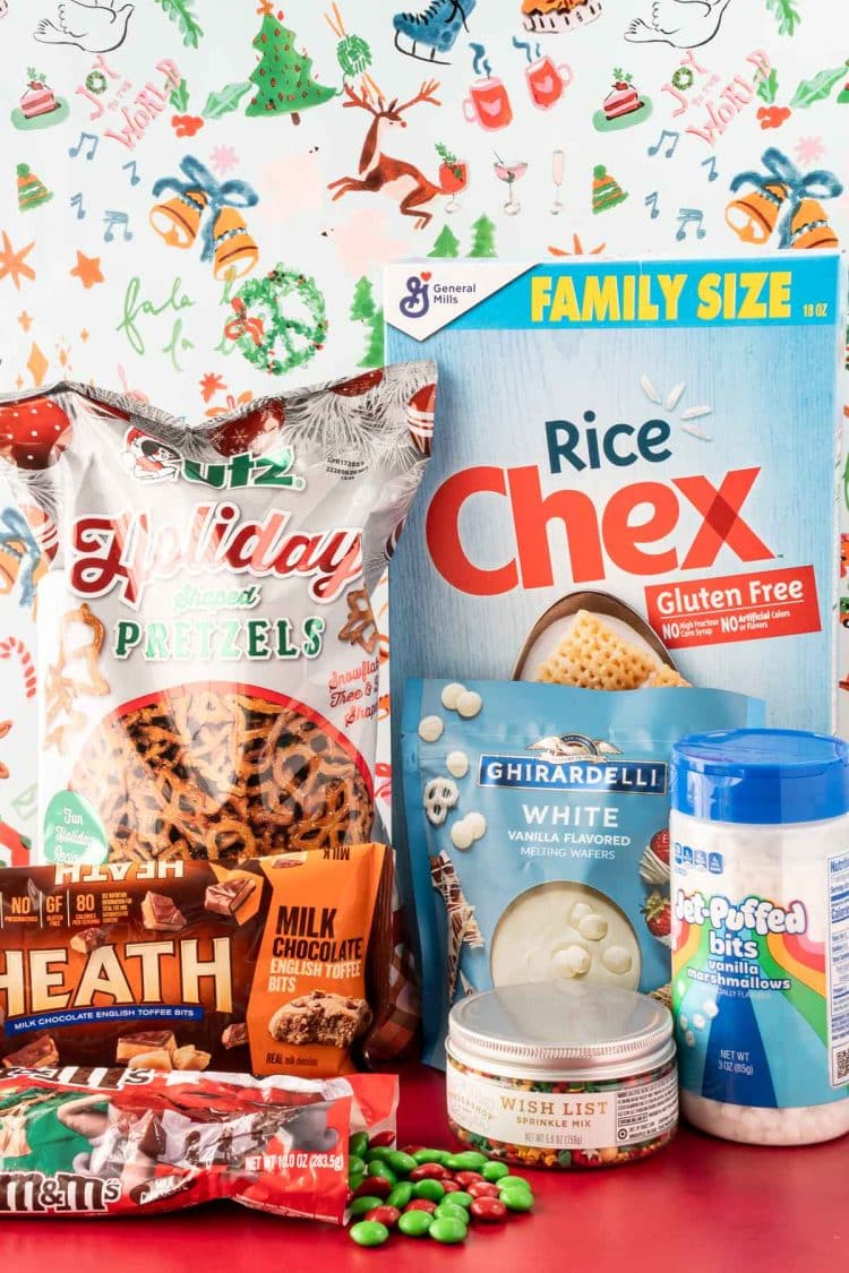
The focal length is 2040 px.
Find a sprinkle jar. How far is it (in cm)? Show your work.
Location: (563, 1073)
Endpoints: (448, 1066), (675, 1083)
Size in pixels = sqrt((675 - 448)^2 + (1083 - 1066)^2) = 228 px
Actual size ≈ 8.4 cm
Depth = focal length * actual size / size in pixels = 2040 * 8.4 / 228 = 75.2 cm
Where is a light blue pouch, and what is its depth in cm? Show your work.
Location: (543, 833)
Endpoints: (432, 1061), (612, 691)
Size in pixels = sqrt((612 - 432)^2 + (1061 - 691)^2) = 411 px
Actual size ≈ 17.1 cm
Depth = focal length * actual size / size in pixels = 2040 * 17.1 / 411 = 84.9 cm
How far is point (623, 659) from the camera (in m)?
0.870
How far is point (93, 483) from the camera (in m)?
0.868
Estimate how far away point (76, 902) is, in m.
0.797
